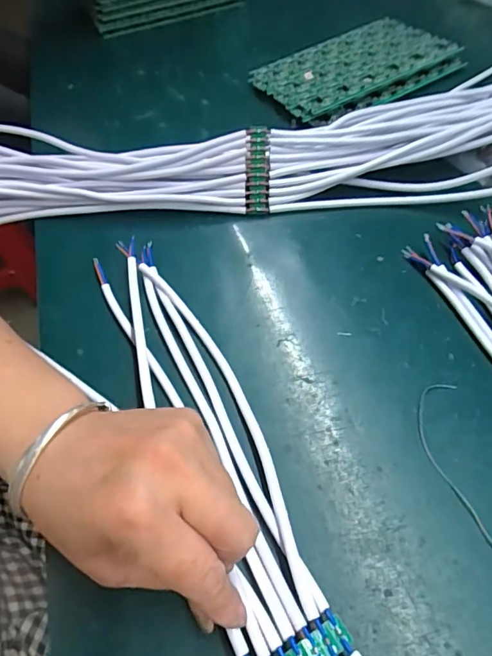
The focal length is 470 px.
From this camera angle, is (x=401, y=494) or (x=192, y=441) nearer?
(x=192, y=441)

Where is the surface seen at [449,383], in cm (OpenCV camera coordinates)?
(13.3, 3.6, 31.0)

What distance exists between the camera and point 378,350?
32.9cm

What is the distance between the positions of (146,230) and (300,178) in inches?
5.60

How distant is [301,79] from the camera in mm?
521

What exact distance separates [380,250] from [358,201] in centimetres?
5.7

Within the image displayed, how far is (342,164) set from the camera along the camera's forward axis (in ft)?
1.358

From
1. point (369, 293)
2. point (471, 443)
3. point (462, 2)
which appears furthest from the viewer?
point (462, 2)

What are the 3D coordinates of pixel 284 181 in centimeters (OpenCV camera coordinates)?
(3.4, -12.7, 41.3)

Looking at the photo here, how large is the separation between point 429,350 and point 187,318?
17.1cm

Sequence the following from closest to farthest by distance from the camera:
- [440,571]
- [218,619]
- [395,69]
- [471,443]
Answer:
[218,619] → [440,571] → [471,443] → [395,69]

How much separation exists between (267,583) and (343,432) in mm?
99

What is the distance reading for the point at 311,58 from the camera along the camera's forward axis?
554 millimetres

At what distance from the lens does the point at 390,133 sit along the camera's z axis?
0.422 m

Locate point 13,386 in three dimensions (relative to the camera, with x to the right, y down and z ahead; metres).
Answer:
(-0.122, 0.031, 0.249)

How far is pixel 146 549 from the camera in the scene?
0.184 metres

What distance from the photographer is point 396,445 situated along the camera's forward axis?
28.9 cm

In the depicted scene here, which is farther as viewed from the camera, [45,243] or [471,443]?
[45,243]

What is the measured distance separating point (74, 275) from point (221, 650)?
28.1cm

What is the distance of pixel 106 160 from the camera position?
416 mm

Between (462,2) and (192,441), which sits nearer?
(192,441)

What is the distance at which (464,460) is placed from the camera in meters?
0.283

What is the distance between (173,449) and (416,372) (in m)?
0.187
